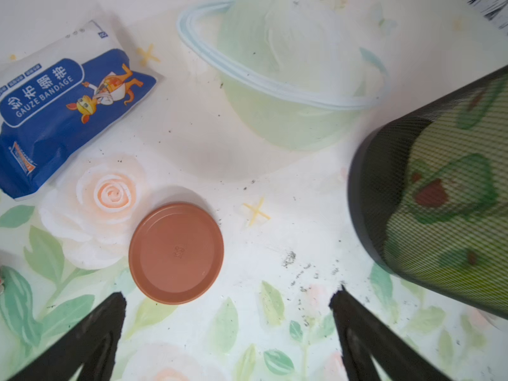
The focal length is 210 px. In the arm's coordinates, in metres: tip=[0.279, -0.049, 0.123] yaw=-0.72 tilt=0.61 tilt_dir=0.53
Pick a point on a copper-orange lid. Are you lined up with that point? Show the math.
Copper-orange lid: at (176, 250)
Going straight down, the gripper lands at: (209, 258)
Error right in the picture: about -0.029 m
Error up in the picture: about 0.007 m
Picture right, in the arm's axes = (cos(yaw), sin(yaw)) = (cos(-0.72), sin(-0.72)) = (0.752, -0.659)
Picture up, in the arm's axes = (-sin(yaw), cos(yaw)) = (0.659, 0.752)
Move = error right * picture right + error up * picture up = -0.029 * (0.752, -0.659) + 0.007 * (0.659, 0.752) = (-0.017, 0.024) m
Target = tip + move = (0.279, -0.049) + (-0.017, 0.024) = (0.262, -0.025) m
Distance to move = sqrt((-0.017)^2 + 0.024^2) = 0.029 m
Lined up (within 0.02 m)? 0.029 >= 0.02, so no
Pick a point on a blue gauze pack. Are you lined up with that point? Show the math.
Blue gauze pack: at (46, 102)
Going straight down, the gripper lands at: (209, 258)
Error right in the picture: about -0.122 m
Error up in the picture: about 0.114 m
Picture right, in the arm's axes = (cos(yaw), sin(yaw)) = (cos(-0.72), sin(-0.72)) = (0.752, -0.659)
Picture up, in the arm's axes = (-sin(yaw), cos(yaw)) = (0.659, 0.752)
Move = error right * picture right + error up * picture up = -0.122 * (0.752, -0.659) + 0.114 * (0.659, 0.752) = (-0.017, 0.166) m
Target = tip + move = (0.279, -0.049) + (-0.017, 0.166) = (0.262, 0.117) m
Distance to move = sqrt((-0.017)^2 + 0.166^2) = 0.167 m
Lined up (within 0.02 m)? 0.167 >= 0.02, so no
